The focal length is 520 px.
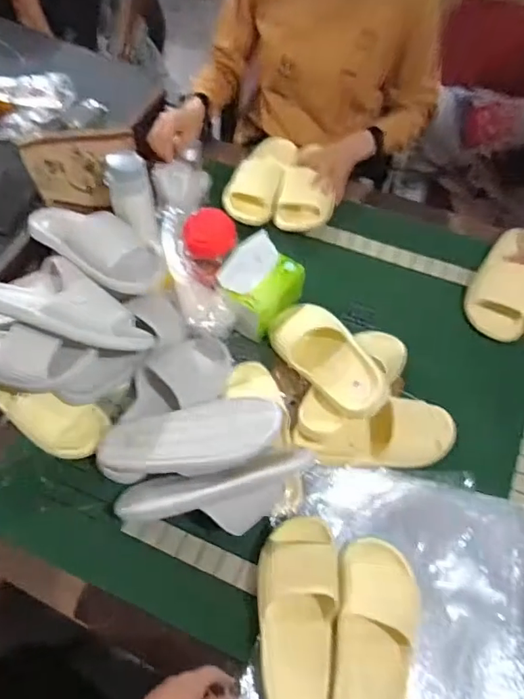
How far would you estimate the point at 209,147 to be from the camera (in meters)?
1.176

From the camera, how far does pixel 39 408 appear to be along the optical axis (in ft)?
2.444

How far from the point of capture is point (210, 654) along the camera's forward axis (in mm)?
634

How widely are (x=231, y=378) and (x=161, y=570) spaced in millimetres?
309

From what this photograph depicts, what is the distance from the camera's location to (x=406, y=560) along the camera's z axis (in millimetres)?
678

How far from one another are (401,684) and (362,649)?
0.197 ft

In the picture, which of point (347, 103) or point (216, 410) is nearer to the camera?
point (216, 410)

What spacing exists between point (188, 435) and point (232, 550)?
0.174 m

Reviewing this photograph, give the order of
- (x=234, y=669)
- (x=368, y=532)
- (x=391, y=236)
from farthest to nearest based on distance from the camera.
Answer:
(x=391, y=236) > (x=368, y=532) > (x=234, y=669)

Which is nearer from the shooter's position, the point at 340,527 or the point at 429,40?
the point at 340,527

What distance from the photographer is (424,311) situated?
0.952 meters

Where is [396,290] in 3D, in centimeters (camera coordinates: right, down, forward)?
(24.5, -10.1, 99.0)

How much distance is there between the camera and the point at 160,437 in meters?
0.719

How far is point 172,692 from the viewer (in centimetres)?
46.3

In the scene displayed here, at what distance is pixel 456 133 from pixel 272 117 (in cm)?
40.4

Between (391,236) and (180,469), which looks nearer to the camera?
(180,469)

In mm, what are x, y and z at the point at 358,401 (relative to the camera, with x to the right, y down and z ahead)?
(139, 78, 757)

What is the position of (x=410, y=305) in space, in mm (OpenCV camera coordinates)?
(264, -72, 971)

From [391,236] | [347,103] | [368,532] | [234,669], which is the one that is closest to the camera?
[234,669]

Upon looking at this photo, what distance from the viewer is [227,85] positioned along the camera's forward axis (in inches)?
46.71

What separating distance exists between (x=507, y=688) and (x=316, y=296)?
0.705 m

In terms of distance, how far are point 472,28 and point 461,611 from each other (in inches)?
44.16

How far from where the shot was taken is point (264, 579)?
0.657 meters
